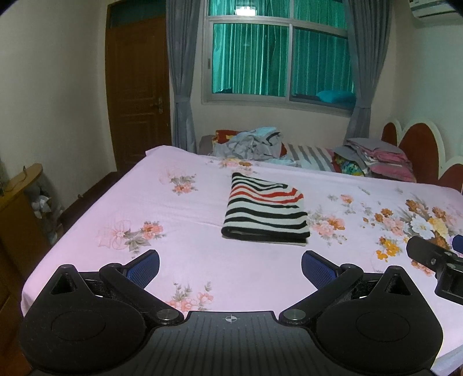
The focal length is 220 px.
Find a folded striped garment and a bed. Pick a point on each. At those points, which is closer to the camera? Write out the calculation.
Folded striped garment: pixel (265, 214), depth ≈ 58.1 cm
Bed: pixel (185, 240), depth ≈ 52.0 cm
Comparison: 52.0 < 58.1
Closer: bed
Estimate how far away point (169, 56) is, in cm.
169.5
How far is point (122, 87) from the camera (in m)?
2.00
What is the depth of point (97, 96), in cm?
201.9
